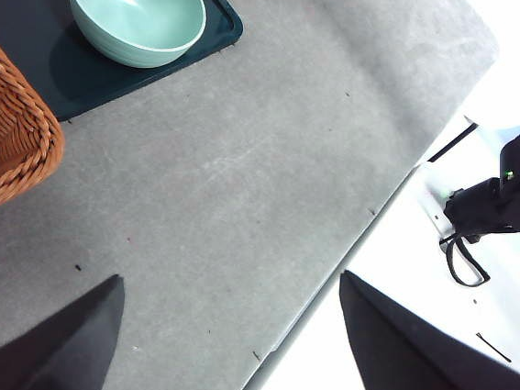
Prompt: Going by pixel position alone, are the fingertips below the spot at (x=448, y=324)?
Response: no

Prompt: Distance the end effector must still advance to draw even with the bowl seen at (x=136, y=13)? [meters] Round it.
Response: 0.35 m

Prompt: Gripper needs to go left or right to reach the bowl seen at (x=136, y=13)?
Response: left

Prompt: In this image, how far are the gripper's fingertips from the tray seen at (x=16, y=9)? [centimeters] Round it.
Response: 36 cm

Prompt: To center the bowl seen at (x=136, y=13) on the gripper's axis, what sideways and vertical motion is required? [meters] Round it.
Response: left: 0.10 m; up: 0.08 m

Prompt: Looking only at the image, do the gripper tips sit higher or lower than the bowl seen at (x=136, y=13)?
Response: lower

